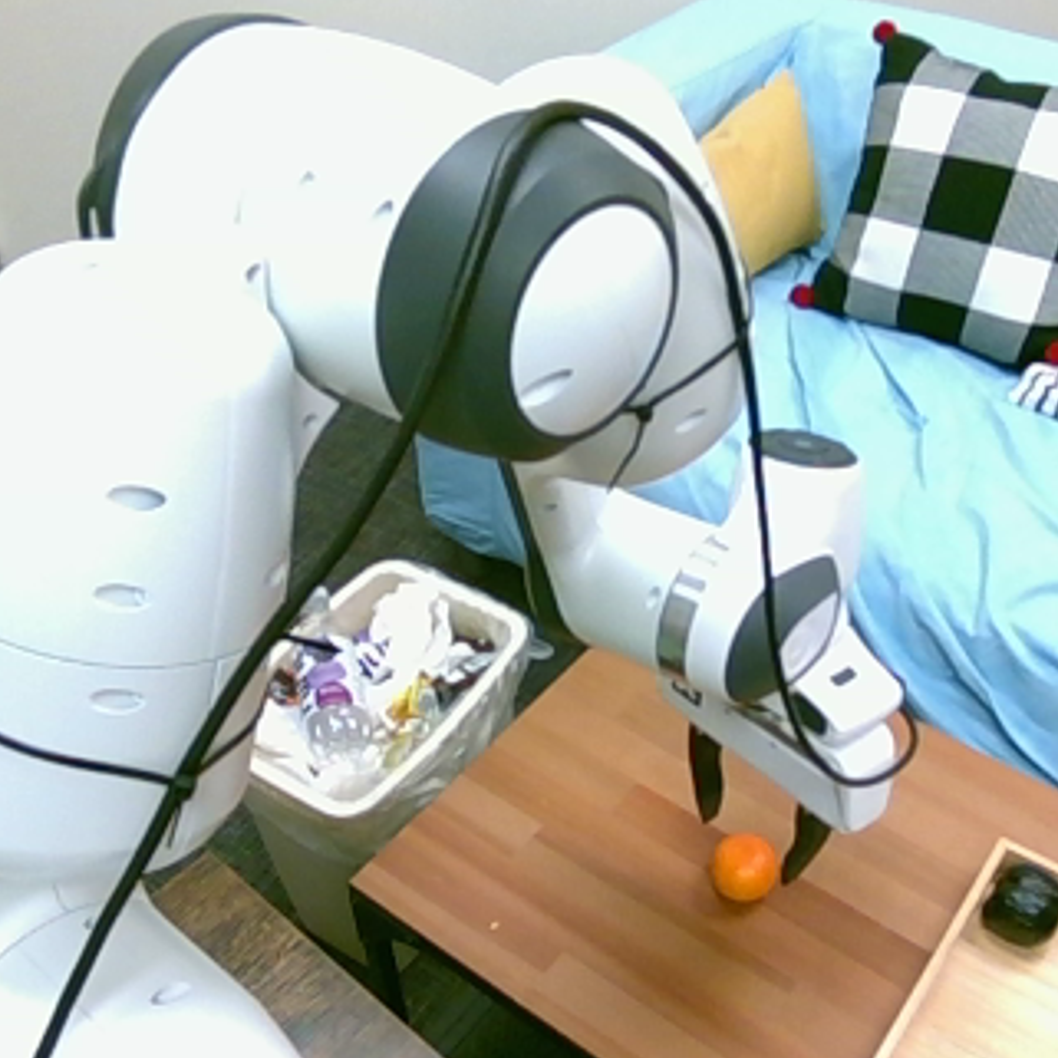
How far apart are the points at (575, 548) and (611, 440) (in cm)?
21.2
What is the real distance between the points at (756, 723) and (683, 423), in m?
0.394
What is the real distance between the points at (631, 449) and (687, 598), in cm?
19.3
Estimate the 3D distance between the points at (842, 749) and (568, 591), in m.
0.210
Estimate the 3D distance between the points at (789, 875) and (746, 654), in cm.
28.4
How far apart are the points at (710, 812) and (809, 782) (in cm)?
14.5
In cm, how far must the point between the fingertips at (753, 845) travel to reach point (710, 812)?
4.2
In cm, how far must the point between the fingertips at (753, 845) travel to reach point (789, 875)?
5.0
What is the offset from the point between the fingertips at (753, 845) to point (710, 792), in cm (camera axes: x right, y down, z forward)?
-3.3, -4.1, 0.1
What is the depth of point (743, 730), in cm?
93.1
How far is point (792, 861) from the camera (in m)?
0.955
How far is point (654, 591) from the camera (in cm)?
76.1
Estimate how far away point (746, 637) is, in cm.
73.7
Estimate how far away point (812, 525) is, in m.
0.773
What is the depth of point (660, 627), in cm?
76.1
